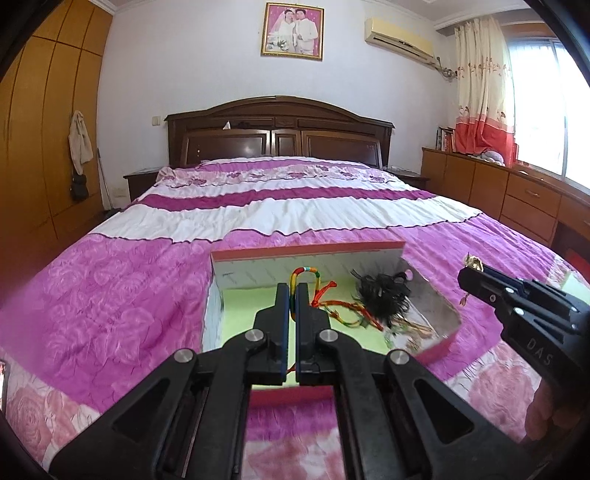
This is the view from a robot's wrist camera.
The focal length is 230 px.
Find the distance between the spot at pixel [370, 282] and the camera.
300 millimetres
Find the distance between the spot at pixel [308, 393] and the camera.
155 millimetres
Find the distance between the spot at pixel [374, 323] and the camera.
260 millimetres
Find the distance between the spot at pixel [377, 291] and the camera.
289 millimetres
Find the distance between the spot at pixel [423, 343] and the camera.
224 millimetres
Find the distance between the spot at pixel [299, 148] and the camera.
1760 millimetres
